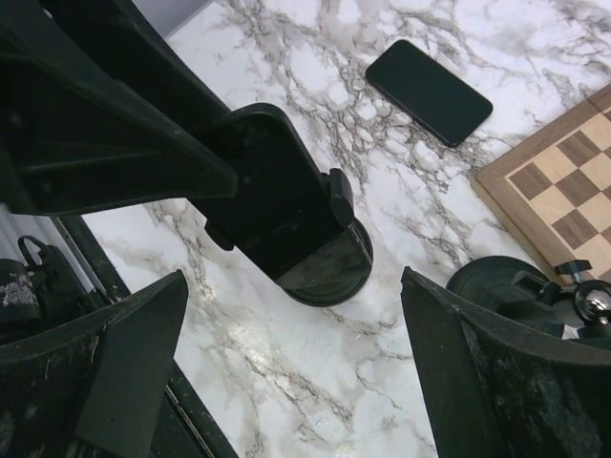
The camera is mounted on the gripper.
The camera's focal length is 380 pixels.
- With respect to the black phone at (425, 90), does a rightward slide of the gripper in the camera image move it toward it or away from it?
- Toward it.
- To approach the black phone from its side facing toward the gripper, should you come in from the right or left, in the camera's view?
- Left.
